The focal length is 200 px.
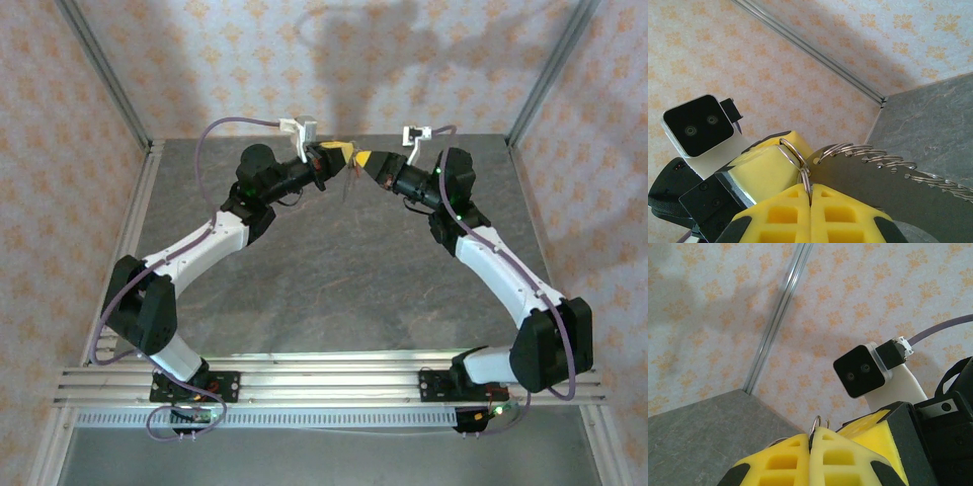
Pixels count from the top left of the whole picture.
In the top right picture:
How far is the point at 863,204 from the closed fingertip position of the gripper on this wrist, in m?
0.029

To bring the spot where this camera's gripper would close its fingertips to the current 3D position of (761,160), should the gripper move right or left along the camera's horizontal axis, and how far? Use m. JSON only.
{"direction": "left", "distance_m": 0.027}

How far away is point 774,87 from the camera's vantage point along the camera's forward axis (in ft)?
2.485

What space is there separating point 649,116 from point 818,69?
60.9 centimetres

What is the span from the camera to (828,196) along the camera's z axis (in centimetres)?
8.0

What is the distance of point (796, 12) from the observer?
656 mm

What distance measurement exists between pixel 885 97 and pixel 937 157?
41.3 cm

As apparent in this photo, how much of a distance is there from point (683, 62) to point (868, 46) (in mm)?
620

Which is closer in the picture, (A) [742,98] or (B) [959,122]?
(B) [959,122]

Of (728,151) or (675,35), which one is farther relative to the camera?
(675,35)

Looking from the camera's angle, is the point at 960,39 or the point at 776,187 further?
the point at 960,39

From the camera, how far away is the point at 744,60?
0.729 metres

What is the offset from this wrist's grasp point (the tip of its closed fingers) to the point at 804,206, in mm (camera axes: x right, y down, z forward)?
(-3, -5, -23)

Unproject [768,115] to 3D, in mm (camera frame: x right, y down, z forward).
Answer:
(-165, -16, 746)

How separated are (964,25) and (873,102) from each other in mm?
479

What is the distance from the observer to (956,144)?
43.5 centimetres

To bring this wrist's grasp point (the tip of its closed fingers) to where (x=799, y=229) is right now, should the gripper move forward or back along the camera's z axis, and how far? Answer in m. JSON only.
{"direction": "back", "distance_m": 0.036}

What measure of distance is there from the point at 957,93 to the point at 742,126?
0.669 m

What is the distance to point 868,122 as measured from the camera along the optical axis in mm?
865

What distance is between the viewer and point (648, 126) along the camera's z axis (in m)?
0.631

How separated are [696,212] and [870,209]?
0.128 metres

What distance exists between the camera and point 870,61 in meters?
0.697

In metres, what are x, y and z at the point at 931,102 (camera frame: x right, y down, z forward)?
(0.346, -0.052, 0.575)

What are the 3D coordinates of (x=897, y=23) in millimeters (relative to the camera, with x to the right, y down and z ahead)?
(214, -245, 497)

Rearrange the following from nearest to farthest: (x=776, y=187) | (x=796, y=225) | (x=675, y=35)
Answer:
1. (x=796, y=225)
2. (x=776, y=187)
3. (x=675, y=35)

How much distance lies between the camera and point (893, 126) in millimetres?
672

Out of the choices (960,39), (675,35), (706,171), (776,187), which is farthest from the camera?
(675,35)
